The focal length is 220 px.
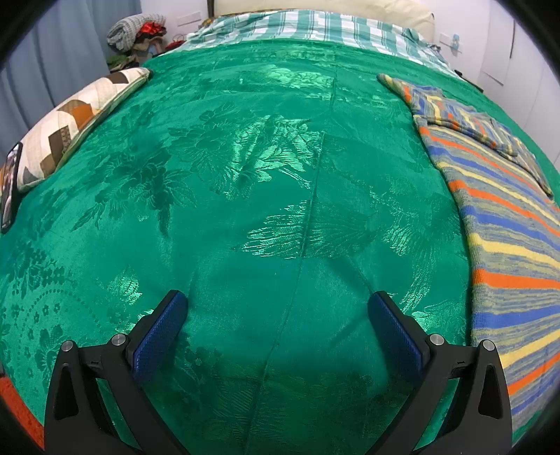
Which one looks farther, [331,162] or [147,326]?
[331,162]

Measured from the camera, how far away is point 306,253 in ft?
0.31

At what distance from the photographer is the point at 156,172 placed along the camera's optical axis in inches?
4.98

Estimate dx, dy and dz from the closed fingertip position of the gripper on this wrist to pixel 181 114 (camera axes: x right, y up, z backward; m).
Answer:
(-0.092, 0.147, -0.042)

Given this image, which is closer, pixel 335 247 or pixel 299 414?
pixel 299 414

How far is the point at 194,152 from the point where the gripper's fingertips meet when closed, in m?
0.10

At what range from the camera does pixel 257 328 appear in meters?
0.08

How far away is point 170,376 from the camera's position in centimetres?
6.8

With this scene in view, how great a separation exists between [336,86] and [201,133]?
6.58 inches

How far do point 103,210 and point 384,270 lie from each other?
0.17 meters

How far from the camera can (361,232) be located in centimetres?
9.8

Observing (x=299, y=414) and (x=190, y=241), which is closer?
(x=299, y=414)

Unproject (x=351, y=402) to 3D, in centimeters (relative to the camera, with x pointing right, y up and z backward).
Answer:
(3.0, -6.9, -6.1)

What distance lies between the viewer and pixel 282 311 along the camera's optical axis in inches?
3.19

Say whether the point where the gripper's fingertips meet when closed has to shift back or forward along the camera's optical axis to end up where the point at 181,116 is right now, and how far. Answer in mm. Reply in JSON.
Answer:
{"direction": "forward", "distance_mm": 39}

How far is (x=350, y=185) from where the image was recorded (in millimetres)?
114

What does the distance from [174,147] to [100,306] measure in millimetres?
119

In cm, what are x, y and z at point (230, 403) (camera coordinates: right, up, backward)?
(-1.8, -6.7, -6.2)

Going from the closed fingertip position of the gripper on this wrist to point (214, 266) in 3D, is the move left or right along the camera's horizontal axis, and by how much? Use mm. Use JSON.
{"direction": "left", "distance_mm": 27}

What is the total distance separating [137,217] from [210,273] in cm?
6.1

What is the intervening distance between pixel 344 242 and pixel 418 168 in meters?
0.09

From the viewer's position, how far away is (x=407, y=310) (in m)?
0.08

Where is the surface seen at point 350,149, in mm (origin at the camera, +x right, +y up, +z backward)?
(50, 55, -132)

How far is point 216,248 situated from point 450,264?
12.2cm

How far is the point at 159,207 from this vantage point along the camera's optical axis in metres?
0.11
